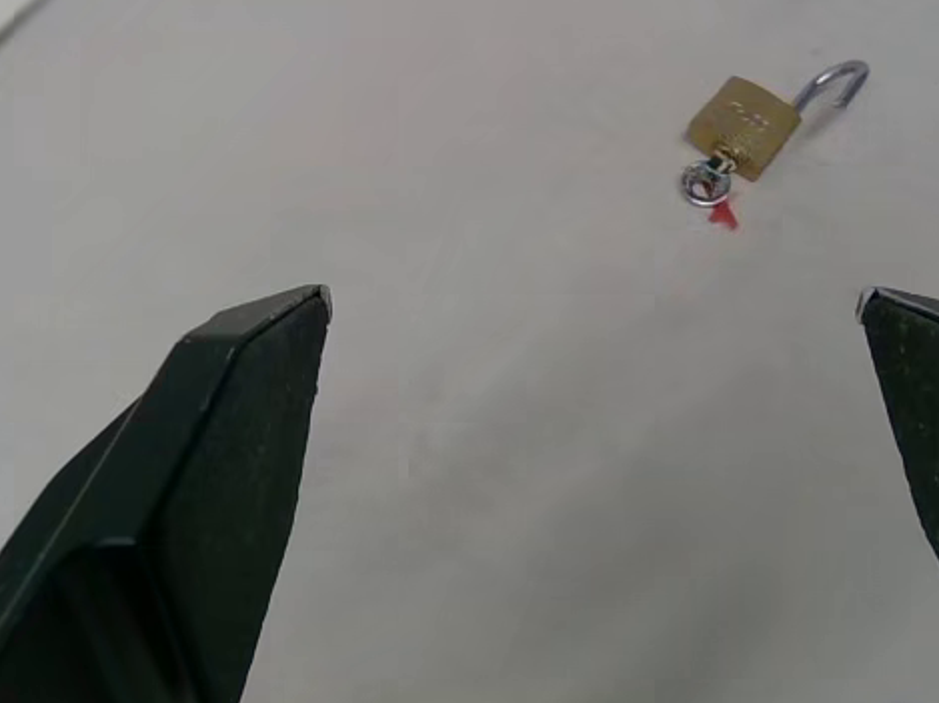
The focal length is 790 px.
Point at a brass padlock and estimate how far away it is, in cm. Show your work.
Location: (747, 123)
Edge pixels: (733, 78), (784, 140)
Apparent size = sqrt((784 - 733)^2 + (140 - 78)^2) = 80 px
Real size: about 2.3 cm
Depth = focal length * real size / apparent size = 790 * 2.3 / 80 = 22.7 cm
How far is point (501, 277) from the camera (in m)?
0.192
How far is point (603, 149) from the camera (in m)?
0.215
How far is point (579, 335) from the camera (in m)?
0.183
